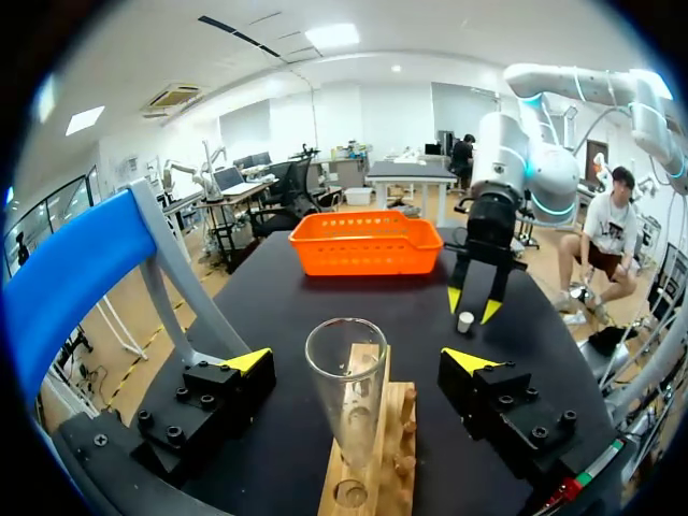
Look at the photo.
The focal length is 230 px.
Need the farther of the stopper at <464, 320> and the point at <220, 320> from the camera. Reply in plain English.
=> the stopper at <464, 320>
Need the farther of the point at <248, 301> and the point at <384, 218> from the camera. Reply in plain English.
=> the point at <384, 218>
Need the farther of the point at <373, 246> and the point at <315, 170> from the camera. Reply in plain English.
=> the point at <315, 170>
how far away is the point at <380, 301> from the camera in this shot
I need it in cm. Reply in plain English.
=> I'd estimate 38.6 centimetres.
